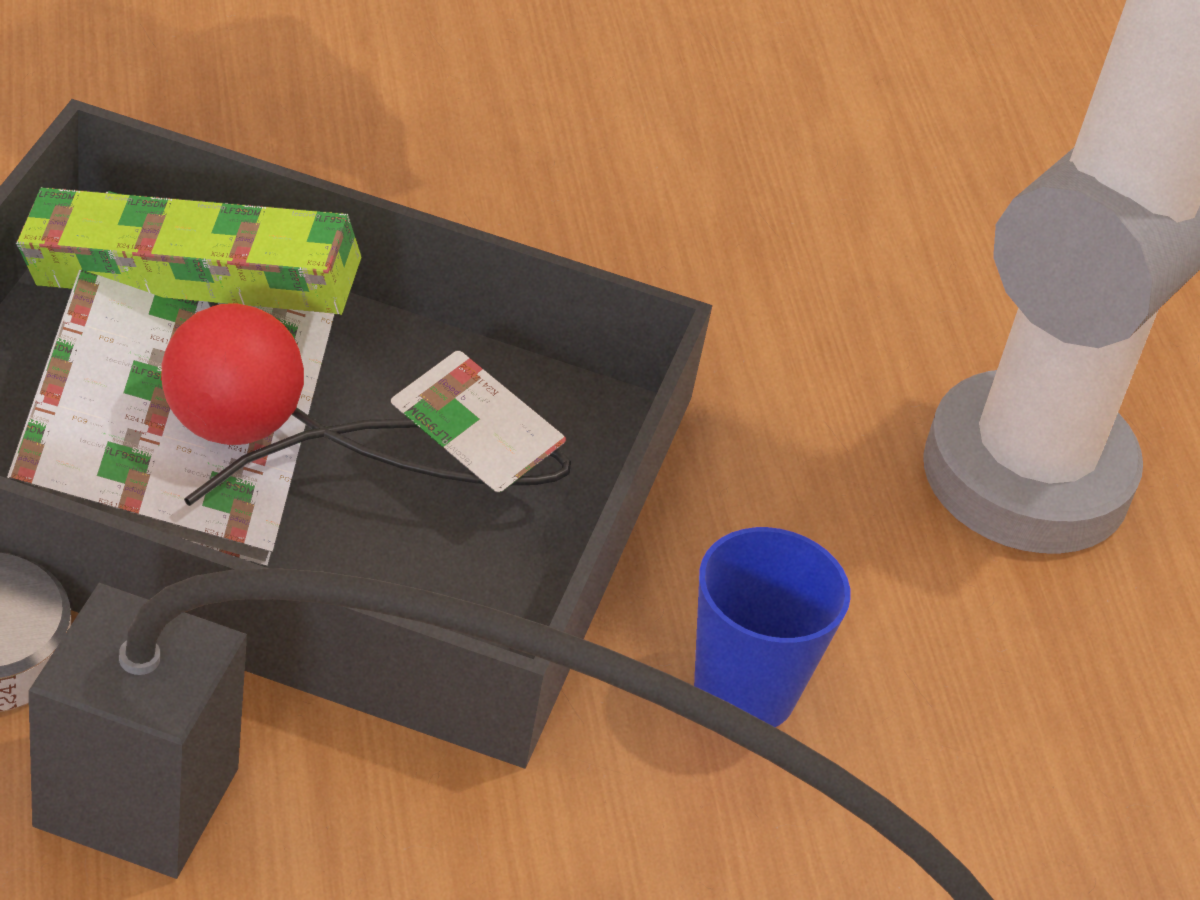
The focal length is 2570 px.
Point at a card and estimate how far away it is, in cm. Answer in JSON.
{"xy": [478, 421], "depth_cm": 141.6}
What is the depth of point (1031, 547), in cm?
146.5
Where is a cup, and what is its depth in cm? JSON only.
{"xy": [770, 603], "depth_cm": 136.2}
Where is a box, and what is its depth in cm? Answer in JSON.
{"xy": [193, 249], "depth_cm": 141.1}
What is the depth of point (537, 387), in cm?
150.7
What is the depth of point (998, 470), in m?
1.47
